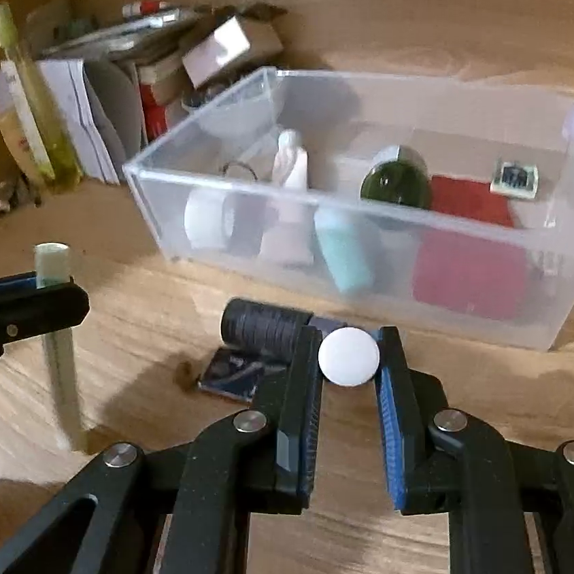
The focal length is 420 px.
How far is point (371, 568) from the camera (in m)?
0.13
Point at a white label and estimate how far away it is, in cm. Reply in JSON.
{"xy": [23, 109], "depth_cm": 31.7}
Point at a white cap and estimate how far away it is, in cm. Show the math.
Position in the image: (348, 358)
Edge pixels: (318, 357), (379, 357)
Apparent span = 379 - 318 = 61 px
True span: about 1.5 cm
Distance = focal length * true span / apparent span = 420 * 1.5 / 61 = 10.3 cm
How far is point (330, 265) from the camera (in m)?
0.21
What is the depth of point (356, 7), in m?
0.35
